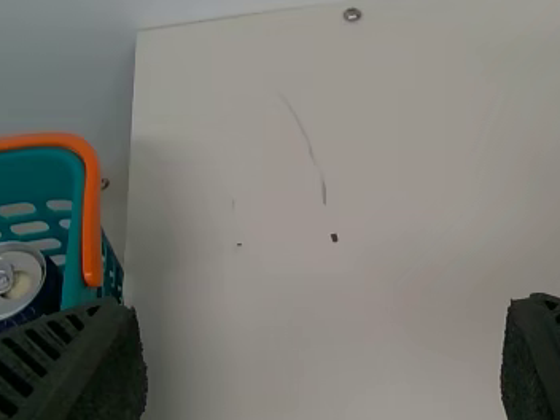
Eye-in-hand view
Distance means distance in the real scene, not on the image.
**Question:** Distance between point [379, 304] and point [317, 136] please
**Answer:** About 13.5cm.

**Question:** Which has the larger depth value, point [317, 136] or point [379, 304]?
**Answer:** Point [317, 136].

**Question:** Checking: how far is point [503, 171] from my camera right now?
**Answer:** About 38.8cm.

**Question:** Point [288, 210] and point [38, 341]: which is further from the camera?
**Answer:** Point [288, 210].

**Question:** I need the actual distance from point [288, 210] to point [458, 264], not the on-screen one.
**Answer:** About 11.2cm.

